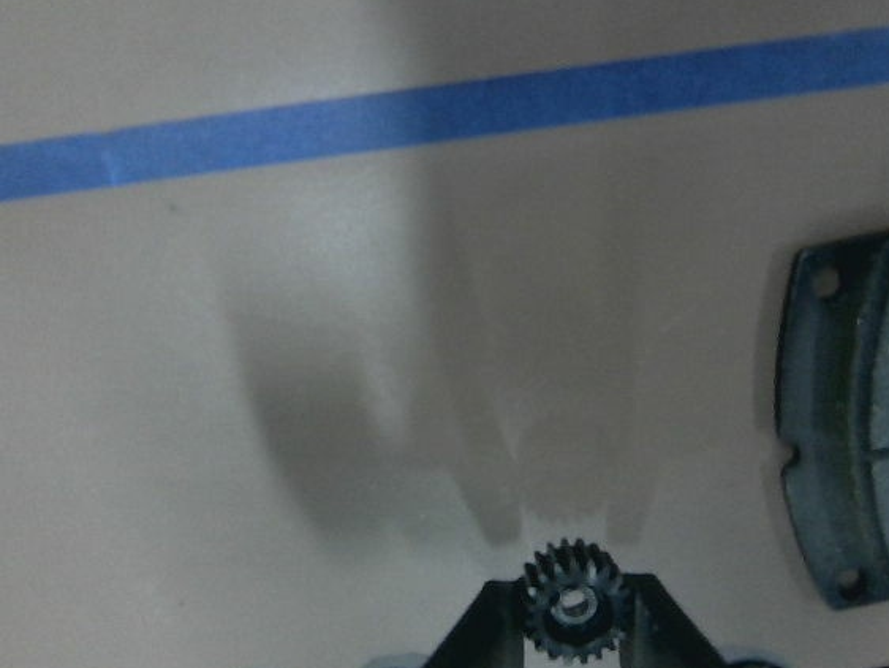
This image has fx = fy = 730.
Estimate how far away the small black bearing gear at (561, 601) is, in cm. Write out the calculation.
True size ≈ 2.0 cm
Edge pixels: (524, 601), (630, 601)
Apparent size = 630 - 524 = 106 px
Depth = focal length × true size / apparent size = 730 × 2.0 / 106 = 13.8 cm
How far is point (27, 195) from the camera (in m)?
0.137
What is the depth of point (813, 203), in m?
0.145
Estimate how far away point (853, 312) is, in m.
0.147
